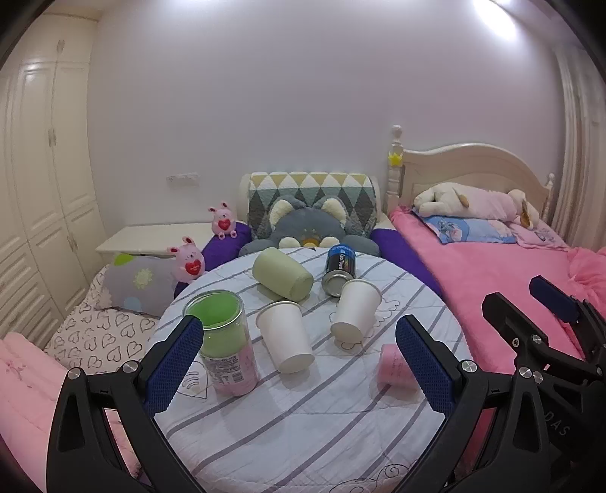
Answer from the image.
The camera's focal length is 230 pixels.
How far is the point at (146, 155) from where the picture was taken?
123.7 cm
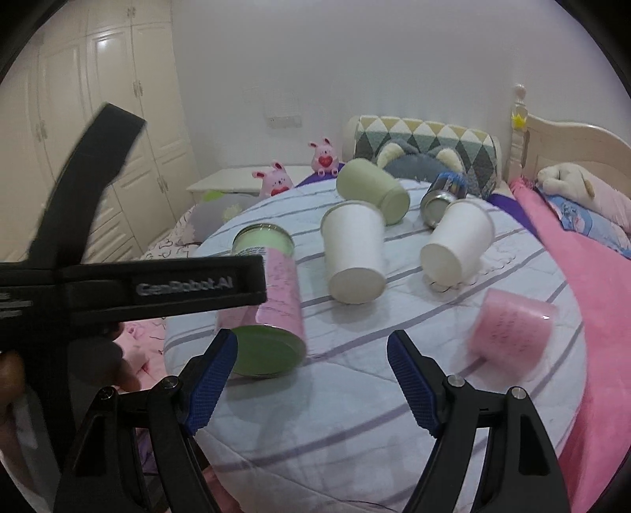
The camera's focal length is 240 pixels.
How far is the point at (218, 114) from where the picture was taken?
140.0 cm
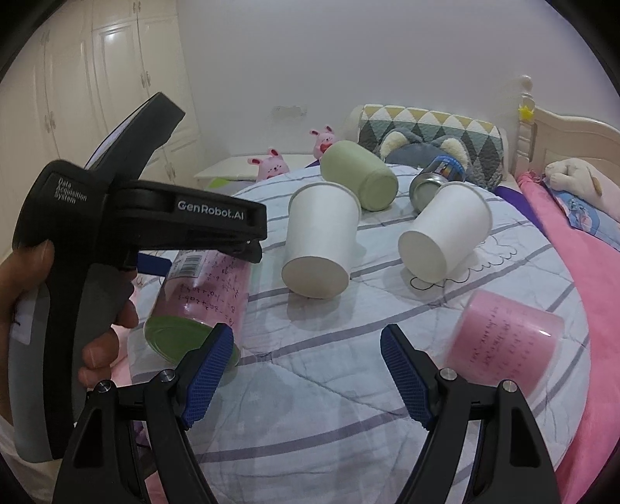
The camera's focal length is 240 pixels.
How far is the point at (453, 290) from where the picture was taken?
18.1 cm
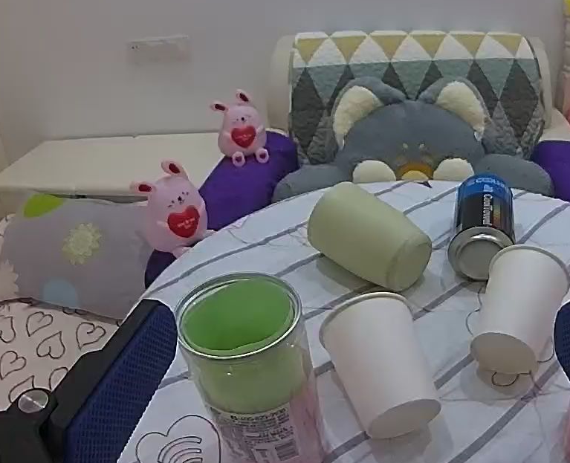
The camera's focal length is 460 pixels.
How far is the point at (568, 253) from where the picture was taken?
41.1 cm
